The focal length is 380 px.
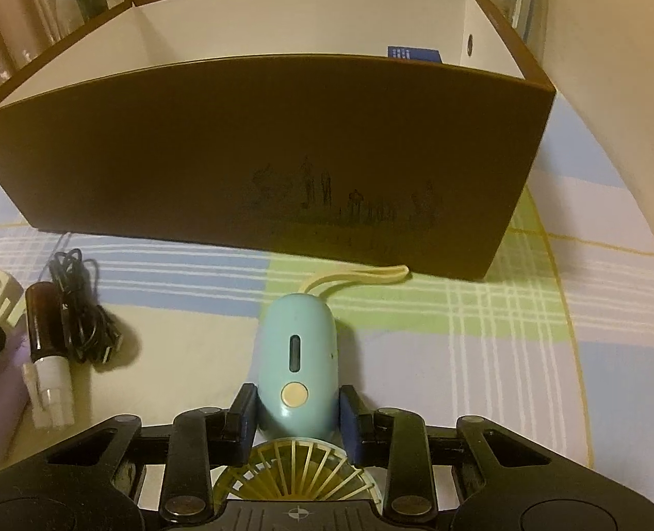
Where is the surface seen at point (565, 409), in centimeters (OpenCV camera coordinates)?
(12.3, 6.9, 15.9)

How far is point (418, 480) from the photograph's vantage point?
2.50 inches

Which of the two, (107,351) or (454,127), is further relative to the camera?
(107,351)

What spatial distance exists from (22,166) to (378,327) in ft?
0.81

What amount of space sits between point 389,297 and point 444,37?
0.27 m

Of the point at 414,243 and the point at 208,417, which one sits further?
the point at 414,243

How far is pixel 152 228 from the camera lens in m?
0.23

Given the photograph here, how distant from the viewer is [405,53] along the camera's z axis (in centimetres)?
24.7

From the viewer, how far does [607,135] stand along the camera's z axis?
0.956ft

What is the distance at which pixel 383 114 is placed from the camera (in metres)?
0.14

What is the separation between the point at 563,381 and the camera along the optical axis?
0.17 metres

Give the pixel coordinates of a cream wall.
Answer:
[649, 99]

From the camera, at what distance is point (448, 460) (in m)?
0.08

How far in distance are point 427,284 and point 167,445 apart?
0.16m

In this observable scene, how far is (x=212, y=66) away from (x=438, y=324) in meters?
0.16

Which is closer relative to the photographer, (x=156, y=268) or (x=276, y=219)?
(x=276, y=219)

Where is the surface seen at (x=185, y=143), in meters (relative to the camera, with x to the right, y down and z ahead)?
(-0.064, -0.058, 0.165)

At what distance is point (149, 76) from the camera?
136 millimetres

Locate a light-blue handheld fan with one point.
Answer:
(298, 367)
